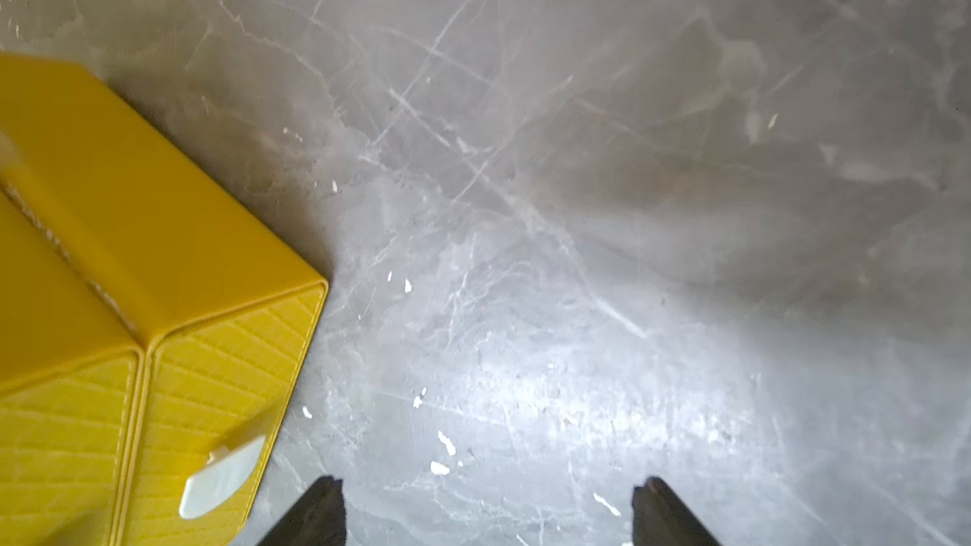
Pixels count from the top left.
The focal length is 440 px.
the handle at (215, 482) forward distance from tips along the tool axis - 7.0 cm
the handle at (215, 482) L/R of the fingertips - left
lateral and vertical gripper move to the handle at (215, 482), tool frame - left: 12.1 cm, down: 8.8 cm
